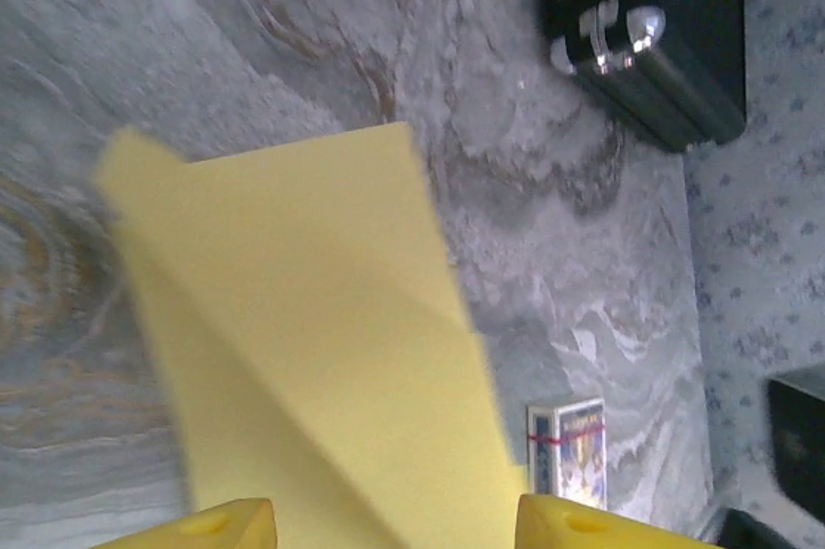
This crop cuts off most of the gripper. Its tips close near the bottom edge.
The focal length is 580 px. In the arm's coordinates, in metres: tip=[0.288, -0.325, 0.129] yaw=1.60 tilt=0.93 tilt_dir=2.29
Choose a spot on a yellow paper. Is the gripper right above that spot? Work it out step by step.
Yellow paper: pixel (316, 347)
Where the gripper would land: (119, 453)
Error right in the image ≈ 0.024 m
Error up in the image ≈ 0.030 m
Image right, in the arm's axes = (cos(yaw), sin(yaw)) = (cos(1.60), sin(1.60)) = (-0.029, 1.000)
Image up, in the arm's axes = (-sin(yaw), cos(yaw)) = (-1.000, -0.029)
Move = error right * image right + error up * image up = 0.024 * (-0.029, 1.000) + 0.030 * (-1.000, -0.029) = (-0.031, 0.023) m
Target = tip + move = (0.288, -0.325) + (-0.031, 0.023) = (0.257, -0.302) m
Length of the move = sqrt((-0.031)^2 + 0.023^2) = 0.039 m
Lined up (within 0.02 m)? 0.039 >= 0.02, so no
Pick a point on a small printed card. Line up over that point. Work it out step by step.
Small printed card: pixel (565, 427)
Where the gripper would land: (119, 453)
Error right in the image ≈ 0.236 m
Error up in the image ≈ -0.010 m, after correcting for the viewing angle (in raw pixels, the point is above the landing spot)
Image right, in the arm's axes = (cos(yaw), sin(yaw)) = (cos(1.60), sin(1.60)) = (-0.029, 1.000)
Image up, in the arm's axes = (-sin(yaw), cos(yaw)) = (-1.000, -0.029)
Move = error right * image right + error up * image up = 0.236 * (-0.029, 1.000) + (-0.010) * (-1.000, -0.029) = (0.003, 0.236) m
Target = tip + move = (0.288, -0.325) + (0.003, 0.236) = (0.291, -0.089) m
Length of the move = sqrt(0.003^2 + 0.236^2) = 0.236 m
Already lined up (within 0.02 m)? 0.236 >= 0.02, so no
